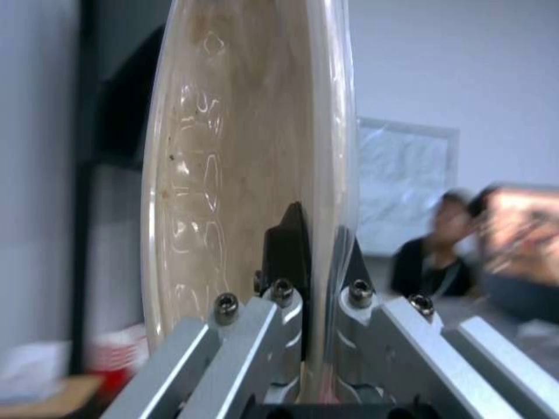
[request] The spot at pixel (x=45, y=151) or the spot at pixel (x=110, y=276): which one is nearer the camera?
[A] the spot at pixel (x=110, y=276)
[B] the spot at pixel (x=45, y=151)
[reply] [B] the spot at pixel (x=45, y=151)
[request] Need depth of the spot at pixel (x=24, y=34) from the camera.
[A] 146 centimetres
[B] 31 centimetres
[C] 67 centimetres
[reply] [C] 67 centimetres
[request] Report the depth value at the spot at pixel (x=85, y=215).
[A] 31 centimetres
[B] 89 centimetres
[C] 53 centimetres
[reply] [B] 89 centimetres
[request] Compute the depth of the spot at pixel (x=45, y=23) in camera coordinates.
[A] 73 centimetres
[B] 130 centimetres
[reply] [A] 73 centimetres
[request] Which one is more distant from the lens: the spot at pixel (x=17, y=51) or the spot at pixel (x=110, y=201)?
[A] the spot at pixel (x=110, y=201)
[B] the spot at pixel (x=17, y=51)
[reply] [A] the spot at pixel (x=110, y=201)
